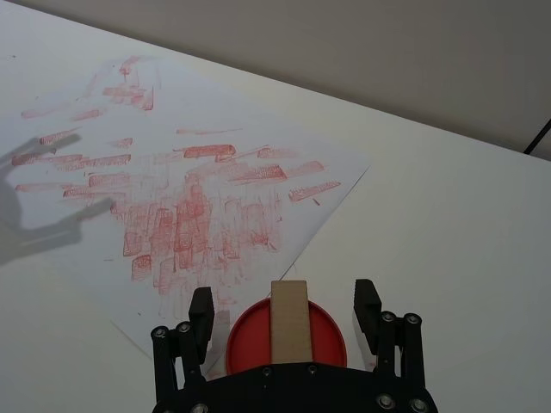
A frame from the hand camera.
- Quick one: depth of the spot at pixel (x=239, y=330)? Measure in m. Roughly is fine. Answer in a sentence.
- The spot at pixel (x=239, y=330) is at a depth of 0.19 m.
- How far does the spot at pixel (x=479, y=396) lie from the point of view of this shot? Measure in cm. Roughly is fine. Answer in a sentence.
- Looking through the camera, the spot at pixel (x=479, y=396) is about 18 cm away.
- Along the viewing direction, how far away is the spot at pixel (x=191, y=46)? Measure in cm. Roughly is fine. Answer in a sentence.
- From the lens, the spot at pixel (x=191, y=46) is about 37 cm away.
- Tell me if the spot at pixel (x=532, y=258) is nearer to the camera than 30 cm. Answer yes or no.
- yes
